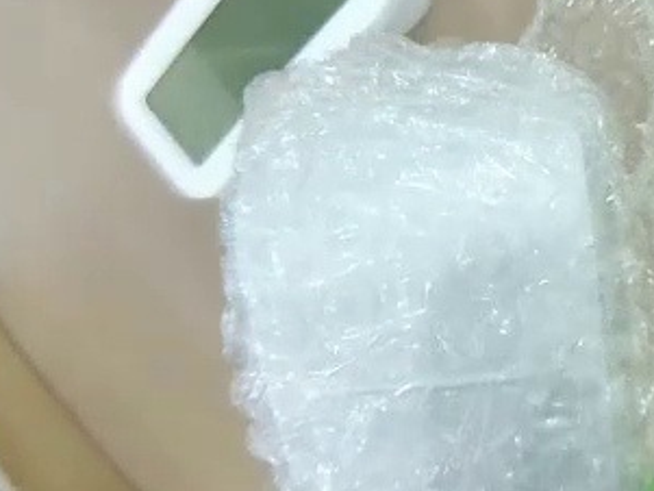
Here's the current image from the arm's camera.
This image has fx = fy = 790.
Question: Given the spot at pixel (5, 216) and the spot at pixel (376, 368), return the one farther from the camera.
A. the spot at pixel (5, 216)
B. the spot at pixel (376, 368)
Answer: A. the spot at pixel (5, 216)

Question: Not the pixel distance, the real one: how far is the spot at pixel (307, 368) from the spot at pixel (376, 368)? Round it.
Answer: 0.01 metres

Question: Looking at this photo, is the spot at pixel (542, 313) farther from the camera than the spot at pixel (140, 105)?
A. No
B. Yes
Answer: A. No

Question: Is the spot at pixel (101, 468) nearer than 0.7 metres to the camera or not?
A. Yes
B. No
Answer: A. Yes

Question: The spot at pixel (224, 418) to the spot at pixel (101, 468), how far?
A. 0.22 metres
B. 0.06 metres
C. 0.11 metres
D. 0.43 metres
Answer: C. 0.11 metres

Question: Where along the depth axis is the spot at pixel (224, 418), counting from the camera?
A. 0.30 metres
B. 0.44 metres
Answer: B. 0.44 metres

